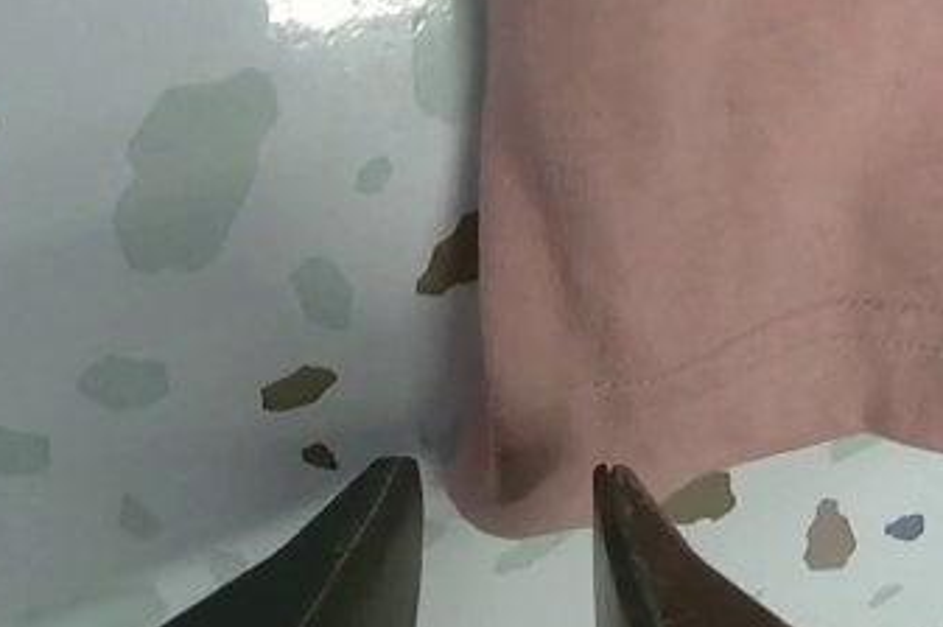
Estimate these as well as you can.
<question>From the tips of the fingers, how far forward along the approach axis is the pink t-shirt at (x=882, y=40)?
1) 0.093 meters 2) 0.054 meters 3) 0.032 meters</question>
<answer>2)</answer>
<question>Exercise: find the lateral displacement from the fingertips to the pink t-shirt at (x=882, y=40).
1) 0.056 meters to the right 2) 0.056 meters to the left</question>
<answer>1)</answer>
